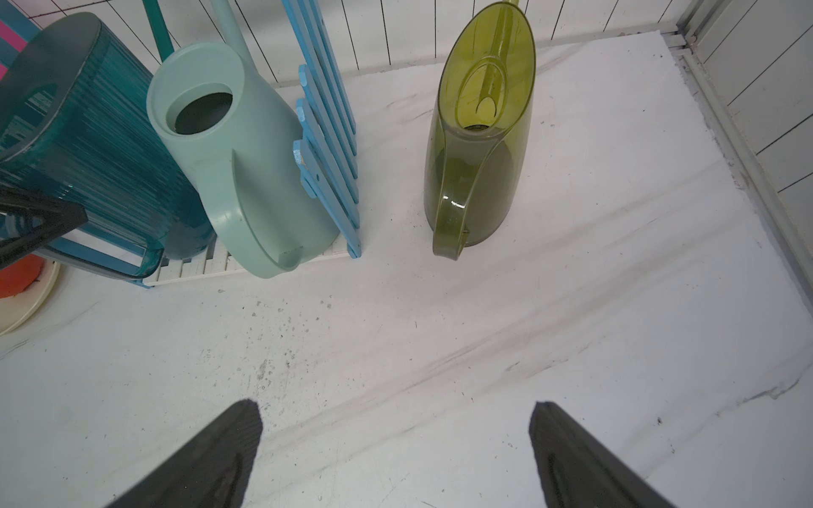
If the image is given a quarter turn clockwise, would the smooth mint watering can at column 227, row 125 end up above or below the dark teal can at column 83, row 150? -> below
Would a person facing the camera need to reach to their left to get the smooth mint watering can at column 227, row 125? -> no
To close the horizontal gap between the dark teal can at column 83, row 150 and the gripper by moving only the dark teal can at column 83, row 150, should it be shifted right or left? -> right
